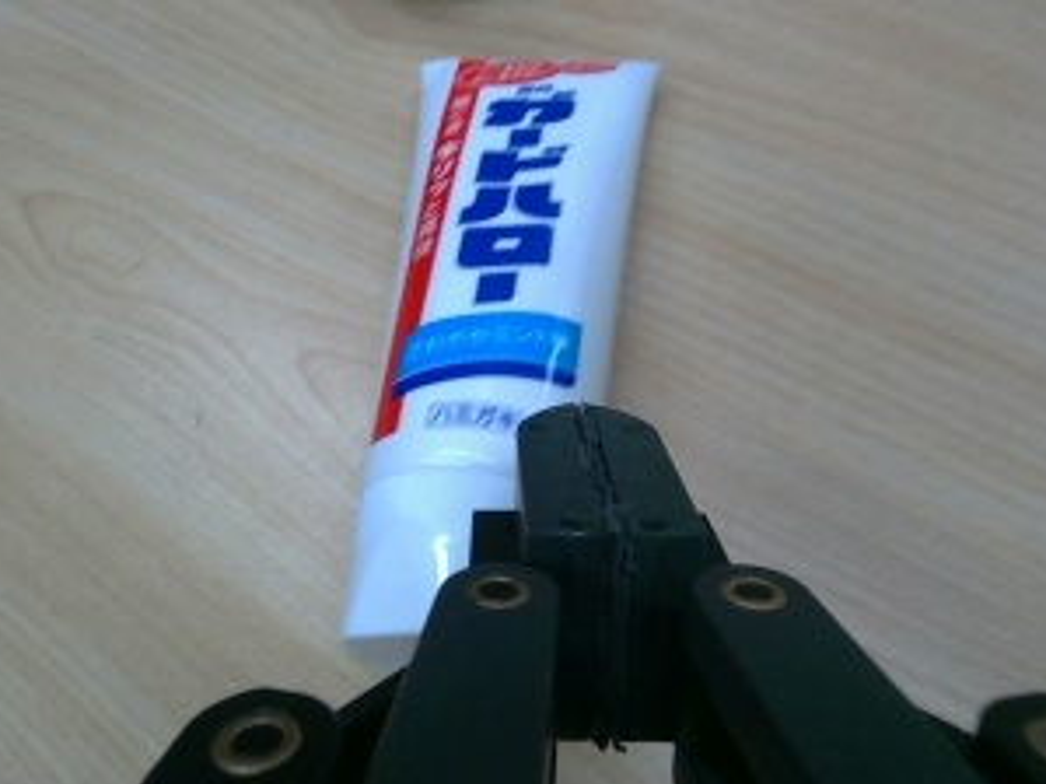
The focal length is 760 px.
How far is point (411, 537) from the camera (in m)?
0.13
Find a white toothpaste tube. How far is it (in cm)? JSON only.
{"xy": [529, 124], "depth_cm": 16.7}
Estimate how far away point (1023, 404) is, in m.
0.15
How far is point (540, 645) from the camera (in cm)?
6.3
